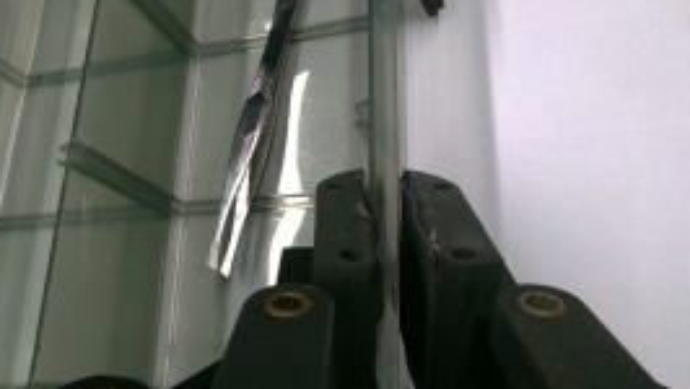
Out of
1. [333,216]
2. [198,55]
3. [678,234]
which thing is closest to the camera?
[333,216]

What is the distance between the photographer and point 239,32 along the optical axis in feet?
0.539

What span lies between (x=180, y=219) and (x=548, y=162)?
3.65 inches

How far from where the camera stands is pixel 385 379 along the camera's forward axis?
0.259 feet

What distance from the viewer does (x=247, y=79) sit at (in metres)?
0.158

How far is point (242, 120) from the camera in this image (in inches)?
5.79

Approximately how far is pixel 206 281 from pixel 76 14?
4.26 inches

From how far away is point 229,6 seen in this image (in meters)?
0.168

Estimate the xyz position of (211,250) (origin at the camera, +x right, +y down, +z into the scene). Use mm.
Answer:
(-34, 14, 141)

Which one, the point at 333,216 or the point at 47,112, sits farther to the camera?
the point at 47,112

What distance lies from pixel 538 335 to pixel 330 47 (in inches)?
4.20

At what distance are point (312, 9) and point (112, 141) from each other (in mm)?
66

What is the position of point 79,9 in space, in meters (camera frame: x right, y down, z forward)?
(-0.088, -0.061, 0.189)

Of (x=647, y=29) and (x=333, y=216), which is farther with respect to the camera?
(x=647, y=29)

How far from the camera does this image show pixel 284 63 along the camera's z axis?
6.07 inches

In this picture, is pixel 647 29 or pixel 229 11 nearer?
pixel 647 29

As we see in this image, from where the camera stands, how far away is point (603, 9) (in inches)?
5.31

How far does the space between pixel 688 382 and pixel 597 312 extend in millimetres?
20

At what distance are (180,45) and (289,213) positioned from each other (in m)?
0.061

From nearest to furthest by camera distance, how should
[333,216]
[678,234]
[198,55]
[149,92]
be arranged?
[333,216] < [678,234] < [149,92] < [198,55]

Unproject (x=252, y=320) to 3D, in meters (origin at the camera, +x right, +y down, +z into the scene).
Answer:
(-0.011, 0.015, 0.068)

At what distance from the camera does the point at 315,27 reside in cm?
15.7

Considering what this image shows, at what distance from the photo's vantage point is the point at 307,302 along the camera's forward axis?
0.233ft
